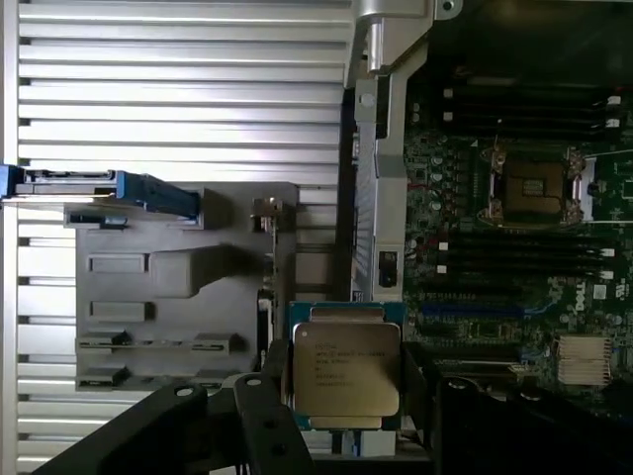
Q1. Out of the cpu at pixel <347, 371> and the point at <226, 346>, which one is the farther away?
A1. the point at <226, 346>

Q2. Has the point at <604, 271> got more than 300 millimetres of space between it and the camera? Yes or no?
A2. yes

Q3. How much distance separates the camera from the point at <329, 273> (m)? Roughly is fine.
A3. about 0.38 metres

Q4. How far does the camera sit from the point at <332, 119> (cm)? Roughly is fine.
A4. about 38 centimetres

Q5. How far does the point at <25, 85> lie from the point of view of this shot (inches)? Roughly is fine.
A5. about 15 inches

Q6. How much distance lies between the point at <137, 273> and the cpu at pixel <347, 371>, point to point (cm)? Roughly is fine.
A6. about 30 centimetres

